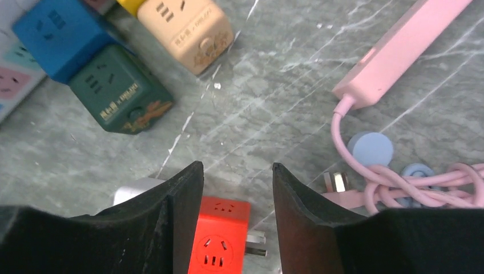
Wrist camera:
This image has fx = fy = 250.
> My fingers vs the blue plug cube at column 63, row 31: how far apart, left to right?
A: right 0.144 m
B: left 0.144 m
B
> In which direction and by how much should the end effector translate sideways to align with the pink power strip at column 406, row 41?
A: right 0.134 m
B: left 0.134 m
A
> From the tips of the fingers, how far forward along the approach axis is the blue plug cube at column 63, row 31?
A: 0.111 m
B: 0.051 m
A
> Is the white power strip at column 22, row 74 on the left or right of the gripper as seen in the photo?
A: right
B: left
B
